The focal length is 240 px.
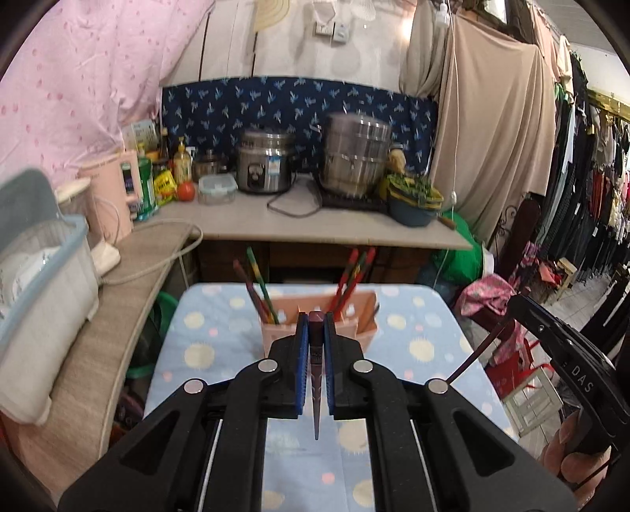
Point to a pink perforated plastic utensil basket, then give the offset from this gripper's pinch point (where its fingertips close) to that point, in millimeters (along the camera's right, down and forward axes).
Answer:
[364,316], offset (87, 72, 285)

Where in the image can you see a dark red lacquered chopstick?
(315,378)

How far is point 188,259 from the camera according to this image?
0.819 meters

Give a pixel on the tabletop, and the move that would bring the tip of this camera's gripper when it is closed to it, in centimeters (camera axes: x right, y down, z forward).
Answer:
(205, 345), offset (-21.8, 14.4, 29.0)

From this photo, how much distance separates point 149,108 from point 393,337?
4.449ft

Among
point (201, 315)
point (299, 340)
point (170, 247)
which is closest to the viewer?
point (299, 340)

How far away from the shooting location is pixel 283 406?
0.216 feet

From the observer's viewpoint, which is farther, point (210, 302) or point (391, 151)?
point (391, 151)

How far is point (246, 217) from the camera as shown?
793 millimetres

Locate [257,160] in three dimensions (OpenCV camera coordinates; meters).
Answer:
(-0.226, -0.368, 0.870)

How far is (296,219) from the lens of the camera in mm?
830

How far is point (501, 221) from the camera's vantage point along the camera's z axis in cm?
118.4

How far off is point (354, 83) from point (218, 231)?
951 mm

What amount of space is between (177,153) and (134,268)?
0.675 m

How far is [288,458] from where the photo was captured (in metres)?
0.267

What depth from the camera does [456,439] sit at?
0.136 ft

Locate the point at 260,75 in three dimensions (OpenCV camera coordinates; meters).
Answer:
(-0.286, -0.925, 0.969)

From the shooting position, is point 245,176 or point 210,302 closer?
point 210,302

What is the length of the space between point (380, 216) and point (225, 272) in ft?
2.195

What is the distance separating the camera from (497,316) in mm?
933
